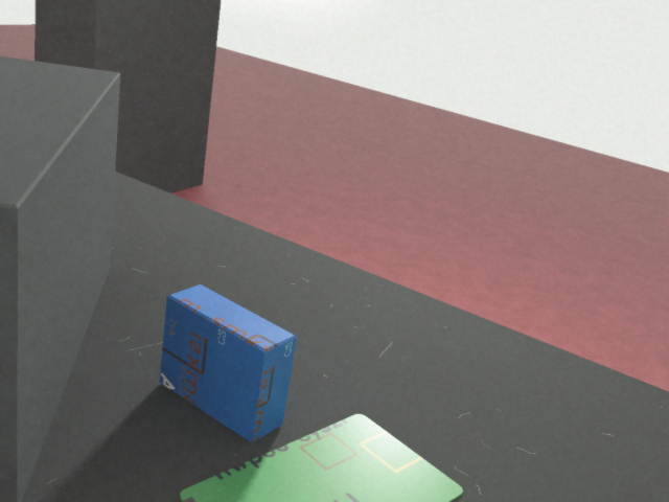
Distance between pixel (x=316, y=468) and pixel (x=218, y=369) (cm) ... 5.0 centimetres
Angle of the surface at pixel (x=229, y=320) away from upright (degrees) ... 90°
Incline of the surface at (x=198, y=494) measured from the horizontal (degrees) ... 0°
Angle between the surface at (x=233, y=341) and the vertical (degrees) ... 1°
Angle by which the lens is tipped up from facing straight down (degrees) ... 67°
